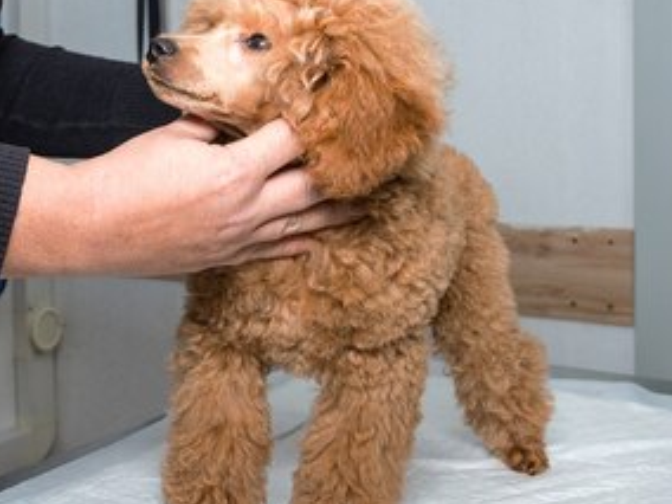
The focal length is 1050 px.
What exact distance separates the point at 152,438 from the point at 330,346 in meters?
0.40

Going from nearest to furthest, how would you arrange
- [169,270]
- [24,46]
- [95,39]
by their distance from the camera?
[169,270] → [24,46] → [95,39]

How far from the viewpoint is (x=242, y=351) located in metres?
0.88

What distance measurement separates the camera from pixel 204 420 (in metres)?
0.88

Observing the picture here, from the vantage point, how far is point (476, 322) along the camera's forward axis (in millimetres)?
1070

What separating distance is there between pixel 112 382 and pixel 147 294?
0.81ft

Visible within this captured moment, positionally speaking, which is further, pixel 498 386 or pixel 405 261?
pixel 498 386

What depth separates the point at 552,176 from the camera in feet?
5.95

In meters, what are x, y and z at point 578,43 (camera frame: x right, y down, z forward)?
(0.39, -0.34, 1.76)

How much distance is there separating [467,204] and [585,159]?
0.81 metres

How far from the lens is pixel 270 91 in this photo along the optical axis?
78 cm

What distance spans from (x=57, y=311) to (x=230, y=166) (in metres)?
1.90

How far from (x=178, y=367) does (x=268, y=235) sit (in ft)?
0.72

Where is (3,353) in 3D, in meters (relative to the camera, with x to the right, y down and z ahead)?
(-0.78, 0.24, 2.41)

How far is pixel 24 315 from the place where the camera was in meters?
2.43

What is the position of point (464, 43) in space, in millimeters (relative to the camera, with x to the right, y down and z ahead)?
(221, -362, 1858)

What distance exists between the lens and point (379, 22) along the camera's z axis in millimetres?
797

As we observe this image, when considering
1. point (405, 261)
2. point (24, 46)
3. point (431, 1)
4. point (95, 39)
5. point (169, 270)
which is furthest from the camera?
point (95, 39)

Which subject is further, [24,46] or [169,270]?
[24,46]

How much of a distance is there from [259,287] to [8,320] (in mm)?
1738

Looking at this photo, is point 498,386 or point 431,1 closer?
point 498,386

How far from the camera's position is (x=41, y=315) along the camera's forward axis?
242cm

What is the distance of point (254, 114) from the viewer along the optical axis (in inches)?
30.9
